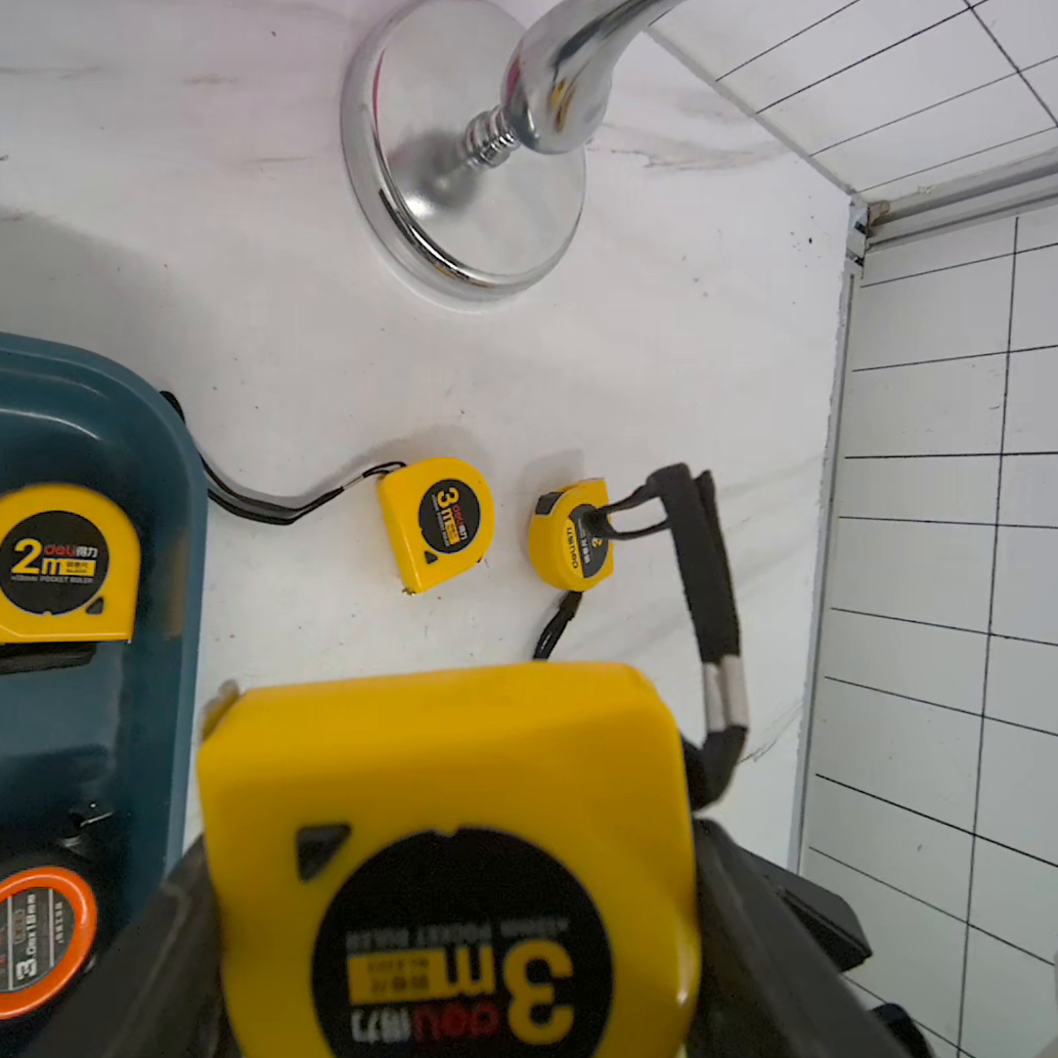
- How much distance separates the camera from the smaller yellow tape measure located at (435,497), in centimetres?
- ~34.3 cm.
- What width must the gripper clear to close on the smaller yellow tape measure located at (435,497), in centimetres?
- ~5.7 cm.
